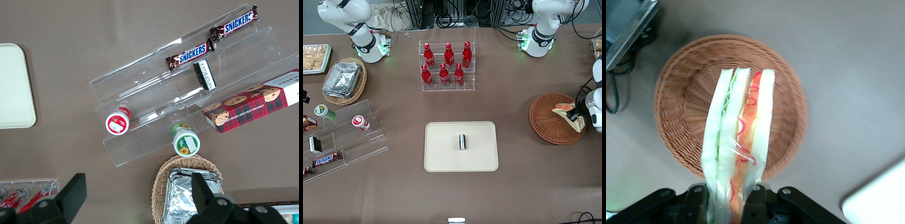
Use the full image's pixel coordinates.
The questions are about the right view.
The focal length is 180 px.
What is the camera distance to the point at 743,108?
0.14 m

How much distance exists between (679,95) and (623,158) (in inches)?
9.97

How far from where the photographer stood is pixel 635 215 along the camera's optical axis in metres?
0.09

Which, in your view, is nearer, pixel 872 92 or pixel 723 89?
pixel 723 89

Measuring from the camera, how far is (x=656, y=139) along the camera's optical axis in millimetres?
435

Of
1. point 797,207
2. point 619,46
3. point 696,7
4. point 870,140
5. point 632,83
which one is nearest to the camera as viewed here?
point 797,207

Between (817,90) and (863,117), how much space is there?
10.7 cm

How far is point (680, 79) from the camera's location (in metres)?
0.35

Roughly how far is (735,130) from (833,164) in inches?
13.42

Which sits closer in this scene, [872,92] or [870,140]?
[872,92]

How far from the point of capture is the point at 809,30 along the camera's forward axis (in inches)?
12.99

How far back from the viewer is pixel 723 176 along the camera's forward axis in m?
0.11

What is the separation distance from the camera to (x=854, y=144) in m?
0.38

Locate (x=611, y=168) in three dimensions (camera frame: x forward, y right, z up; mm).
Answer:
(475, -382, -142)

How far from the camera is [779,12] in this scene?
1.076ft

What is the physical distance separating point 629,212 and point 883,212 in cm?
50.8

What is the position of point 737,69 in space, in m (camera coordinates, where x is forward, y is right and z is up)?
(0.165, -0.017, 0.041)
